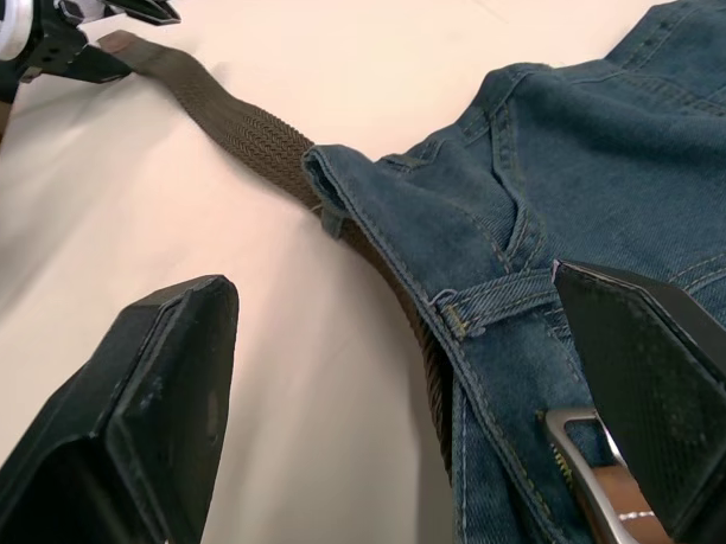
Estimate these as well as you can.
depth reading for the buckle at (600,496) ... 11.8 cm
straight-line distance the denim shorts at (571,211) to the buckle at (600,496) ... 13.4 cm
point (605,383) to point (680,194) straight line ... 17.2 cm
